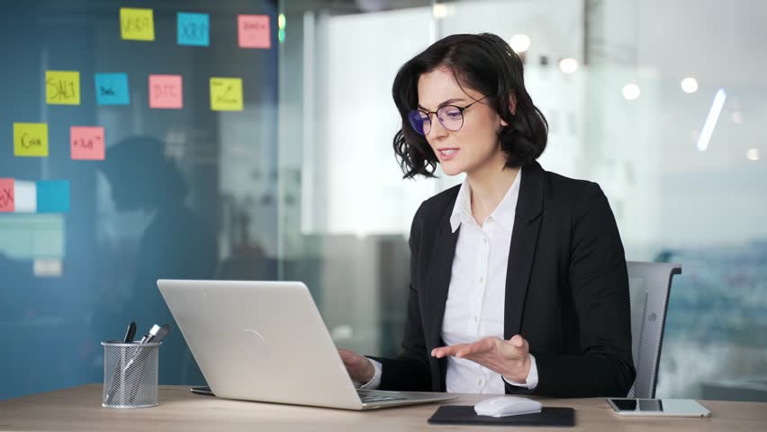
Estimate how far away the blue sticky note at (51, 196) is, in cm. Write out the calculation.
Opposite edges: (36, 196), (70, 196)
Physical size ≈ 12.8 cm
Apparent size = 70 - 36 = 34 px
Focal length ≈ 960 px
Depth = focal length · physical size / apparent size = 960 · 12.8 / 34 = 361.4 cm
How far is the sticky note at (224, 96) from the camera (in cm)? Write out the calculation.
Opposite edges: (209, 94), (243, 94)
Physical size ≈ 12.9 cm
Apparent size = 243 - 209 = 34 px
Depth = focal length · physical size / apparent size = 960 · 12.9 / 34 = 364.2 cm
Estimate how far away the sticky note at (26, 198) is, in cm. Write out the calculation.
Opposite edges: (25, 180), (25, 213)
Physical size ≈ 12.2 cm
Apparent size = 213 - 180 = 33 px
Depth = focal length · physical size / apparent size = 960 · 12.2 / 33 = 354.9 cm
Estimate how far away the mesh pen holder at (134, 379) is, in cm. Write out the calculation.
Opposite edges: (133, 342), (132, 408)
Physical size ≈ 10.9 cm
Apparent size = √((133 - 132)² + (408 - 342)²) = 66 px
Depth = focal length · physical size / apparent size = 960 · 10.9 / 66 = 158.5 cm
